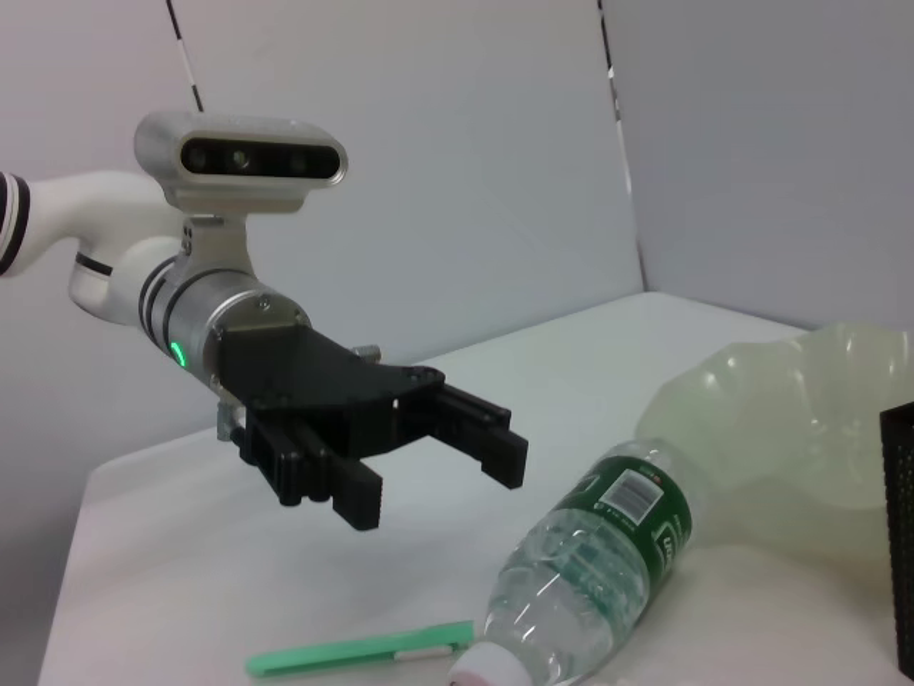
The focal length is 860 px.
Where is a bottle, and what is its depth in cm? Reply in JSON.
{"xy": [576, 586], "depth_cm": 36.6}
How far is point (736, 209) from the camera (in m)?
0.769
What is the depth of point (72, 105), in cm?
75.8
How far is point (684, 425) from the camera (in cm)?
50.1
